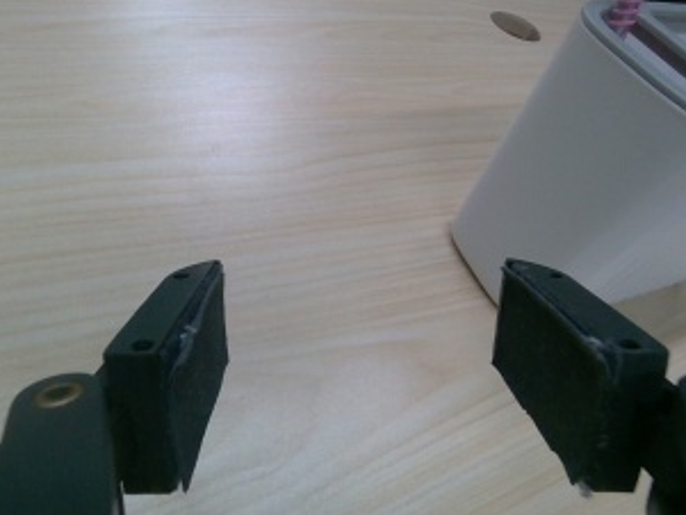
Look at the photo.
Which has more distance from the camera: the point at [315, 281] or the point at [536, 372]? The point at [315, 281]
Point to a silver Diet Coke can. Not in the image
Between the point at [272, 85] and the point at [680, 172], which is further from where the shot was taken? The point at [272, 85]
